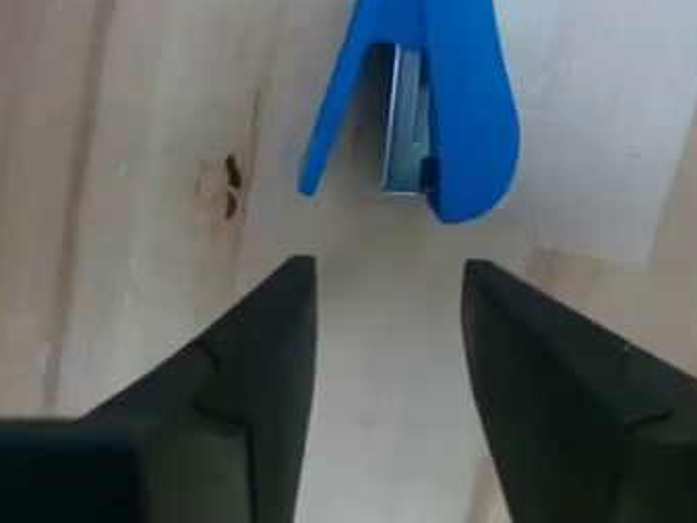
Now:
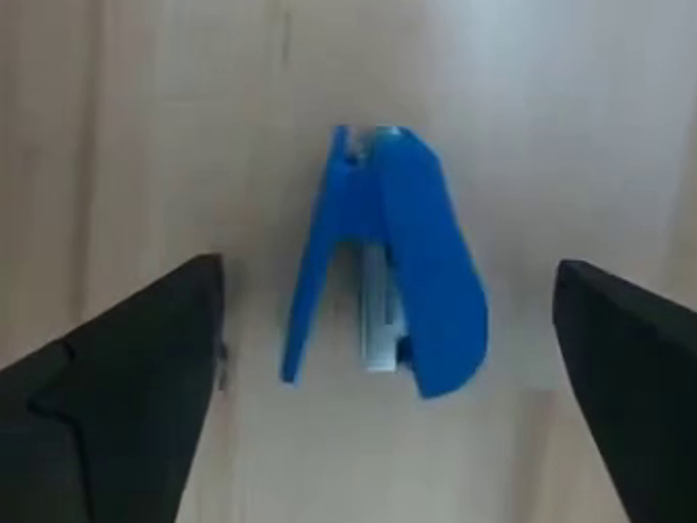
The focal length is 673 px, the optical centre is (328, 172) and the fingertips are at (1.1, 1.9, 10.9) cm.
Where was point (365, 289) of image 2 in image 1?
[394, 104]
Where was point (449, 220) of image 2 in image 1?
[492, 28]
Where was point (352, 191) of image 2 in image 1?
out of view
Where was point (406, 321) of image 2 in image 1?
[434, 141]
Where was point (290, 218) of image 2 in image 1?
[322, 39]
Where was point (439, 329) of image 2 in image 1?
[468, 151]
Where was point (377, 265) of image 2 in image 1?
[410, 76]
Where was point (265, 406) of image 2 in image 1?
[280, 223]
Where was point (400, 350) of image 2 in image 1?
[425, 173]
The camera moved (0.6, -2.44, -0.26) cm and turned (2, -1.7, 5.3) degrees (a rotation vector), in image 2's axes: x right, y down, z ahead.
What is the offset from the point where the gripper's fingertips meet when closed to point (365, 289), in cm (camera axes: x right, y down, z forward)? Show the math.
In image 1: (394, 104)
Lens distortion: small
With the camera's turn undone = (394, 104) rotated by (-2, 1.7, -5.3) degrees = (408, 121)
Shift in y = 121 − 289 = -168 px
Pixels from centre = 121 − 172 = -51 px
Depth = (focal length × move down − pixels from centre × move ahead) / shift = (673 × (-2.44) − (-51) × (-0.26)) / (-168) = (-1642.12 − 13.26) / (-168) = -1655.38 / (-168) = 9.9 cm
Right of the camera = (x − centre x) × depth / focal length = (365 − 328) × 9.9 / 673 = 0.5 cm
Down from the camera = (y − centre y) × depth / focal length = (289 − 172) × 9.9 / 673 = 1.7 cm
Offset = (right, down, depth) − fingertips = (0.5, 1.7, 9.9) − (1.1, 1.9, 10.9) = (-0.6, -0.2, -1.0) cm
Between the fingers? yes
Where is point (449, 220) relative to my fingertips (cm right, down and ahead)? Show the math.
In image 1: (492, 28)
Lens distortion: small
With the camera's turn undone = (492, 28) rotated by (-2, 1.7, -5.3) degrees = (499, 36)
Shift in y = 36 − 220 = -184 px
Pixels from centre = 36 − 172 = -136 px
Depth = (focal length × move down − pixels from centre × move ahead) / shift = (673 × (-2.44) − (-136) × (-0.26)) / (-184) = (-1642.12 − 35.36) / (-184) = -1677.48 / (-184) = 9.1 cm
Right of the camera = (x − centre x) × depth / focal length = (449 − 328) × 9.1 / 673 = 1.6 cm
Down from the camera = (y − centre y) × depth / focal length = (220 − 172) × 9.1 / 673 = 0.6 cm
Offset = (right, down, depth) − fingertips = (1.6, 0.6, 9.1) − (1.1, 1.9, 10.9) = (0.5, -1.3, -1.8) cm
Between the fingers? maybe
